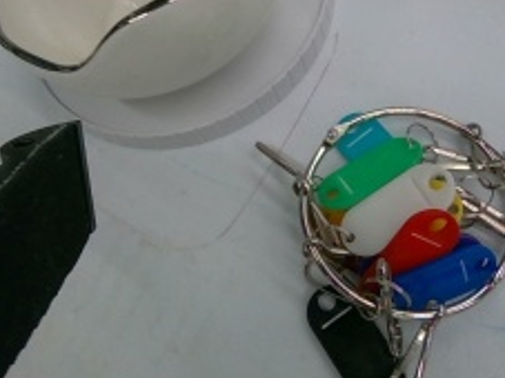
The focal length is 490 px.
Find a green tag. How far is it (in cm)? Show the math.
Pixel: (379, 165)
Opposite edges: (320, 204), (415, 141)
Span in pixels = sqrt((415 - 320)^2 + (204 - 141)^2) = 114 px
Real span ≈ 4.8 cm
Distance = focal length * real span / span in pixels = 490 * 4.8 / 114 = 20.6 cm
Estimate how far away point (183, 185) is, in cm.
22.8
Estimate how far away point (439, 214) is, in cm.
17.3
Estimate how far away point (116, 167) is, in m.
0.24
